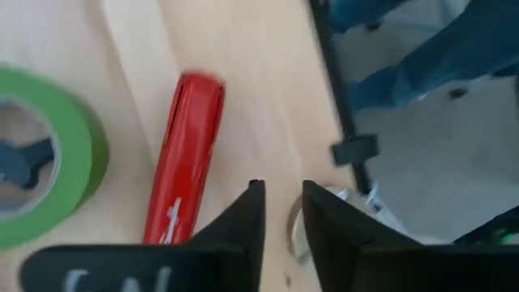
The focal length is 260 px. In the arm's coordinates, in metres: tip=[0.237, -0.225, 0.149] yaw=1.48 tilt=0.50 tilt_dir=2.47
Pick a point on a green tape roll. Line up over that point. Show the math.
Green tape roll: pixel (79, 144)
Where the gripper would land: (226, 178)
Gap right in the image ≈ -0.110 m
Gap up in the image ≈ 0.027 m
Image right, in the arm's axes = (cos(yaw), sin(yaw)) = (cos(1.48), sin(1.48)) = (0.091, 0.996)
Image up, in the arm's axes = (-sin(yaw), cos(yaw)) = (-0.996, 0.091)
Move = gap right × image right + gap up × image up = -0.110 × (0.091, 0.996) + 0.027 × (-0.996, 0.091) = (-0.037, -0.107) m
Target = tip + move = (0.237, -0.225) + (-0.037, -0.107) = (0.200, -0.332) m
Length of the move = √((-0.037)² + (-0.107)²) = 0.113 m
Lined up before the move (within 0.02 m)? 0.113 ≥ 0.02, so no
